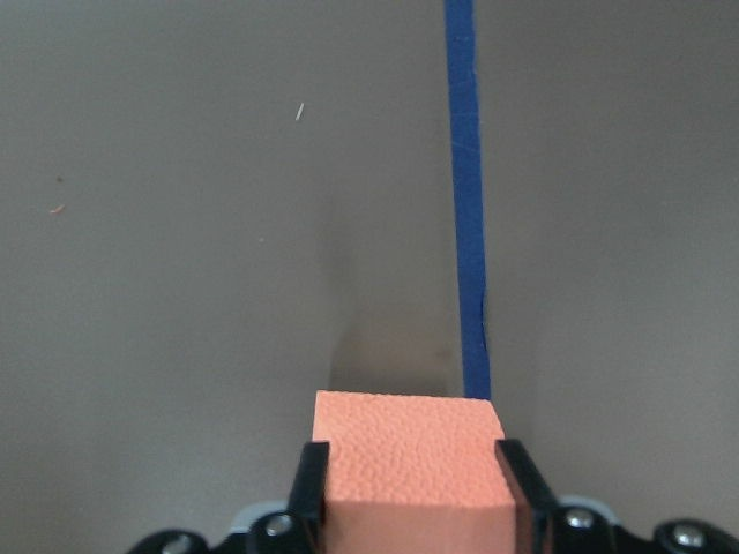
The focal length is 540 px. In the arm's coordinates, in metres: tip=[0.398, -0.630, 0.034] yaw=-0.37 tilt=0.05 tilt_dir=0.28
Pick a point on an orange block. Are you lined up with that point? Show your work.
Orange block: at (412, 468)
Going straight down, the gripper lands at: (411, 471)
Gap right in the picture ≈ -0.001 m
Gap up in the picture ≈ 0.009 m
Picture right, in the arm's axes = (cos(yaw), sin(yaw)) = (cos(-0.37), sin(-0.37)) = (0.932, -0.362)
Picture up, in the arm's axes = (-sin(yaw), cos(yaw)) = (0.362, 0.932)
Move = gap right × picture right + gap up × picture up = -0.001 × (0.932, -0.362) + 0.009 × (0.362, 0.932) = (0.002, 0.009) m
Target = tip + move = (0.398, -0.630) + (0.002, 0.009) = (0.400, -0.621) m
Distance to move = √(0.002² + 0.009²) = 0.009 m
Lined up (within 0.02 m)? 0.009 < 0.02, so yes
